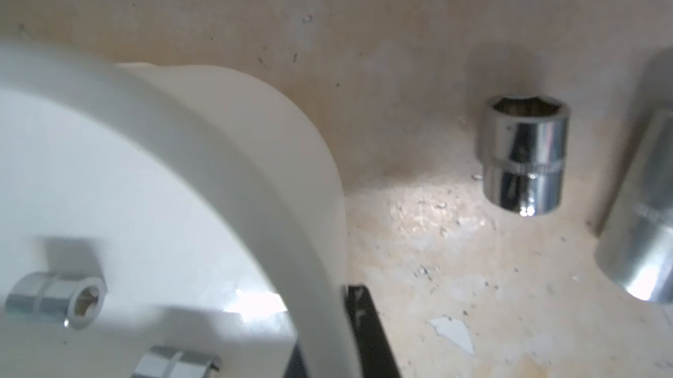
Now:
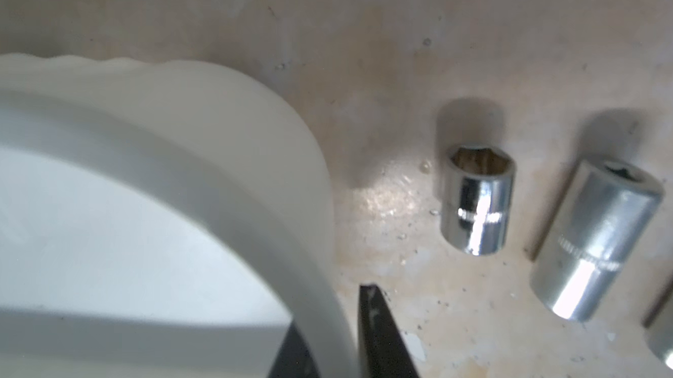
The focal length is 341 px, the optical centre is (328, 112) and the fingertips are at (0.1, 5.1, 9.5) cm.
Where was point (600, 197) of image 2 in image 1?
out of view
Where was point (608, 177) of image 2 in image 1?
out of view
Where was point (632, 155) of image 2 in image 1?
out of view
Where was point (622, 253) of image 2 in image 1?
out of view
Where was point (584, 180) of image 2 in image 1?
[660, 129]
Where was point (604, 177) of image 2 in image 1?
out of view
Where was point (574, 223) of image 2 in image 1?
[648, 180]
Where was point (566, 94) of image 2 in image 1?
[630, 28]
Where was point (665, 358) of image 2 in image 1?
out of view
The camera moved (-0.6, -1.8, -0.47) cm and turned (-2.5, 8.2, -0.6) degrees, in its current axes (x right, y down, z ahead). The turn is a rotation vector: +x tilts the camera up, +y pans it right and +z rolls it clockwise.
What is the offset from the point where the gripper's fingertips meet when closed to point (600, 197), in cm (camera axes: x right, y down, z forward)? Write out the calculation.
Match in image 1: out of view, so can't triangulate
Depth ≈ 9.5 cm
Right of the camera ≈ 7.6 cm
Down from the camera ≈ 2.2 cm
From the fingertips = (right, down, depth) - fingertips = (7.6, 2.2, 9.5) - (0.1, 5.1, 9.5) = (7.5, -2.9, 0.0) cm
Would the fingertips close on that exact spot? no
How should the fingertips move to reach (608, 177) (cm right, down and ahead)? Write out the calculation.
Match in image 1: out of view, so can't triangulate
Depth ≈ 9.5 cm
Right of the camera = (x - centre x) · depth / focal length = (608 - 328) · 9.5 / 341 = 7.8 cm
Down from the camera = (y - centre y) · depth / focal length = (177 - 112) · 9.5 / 341 = 1.8 cm
From the fingertips = (right, down, depth) - fingertips = (7.8, 1.8, 9.5) - (0.1, 5.1, 9.5) = (7.7, -3.3, 0.0) cm
Would the fingertips close on that exact spot? no
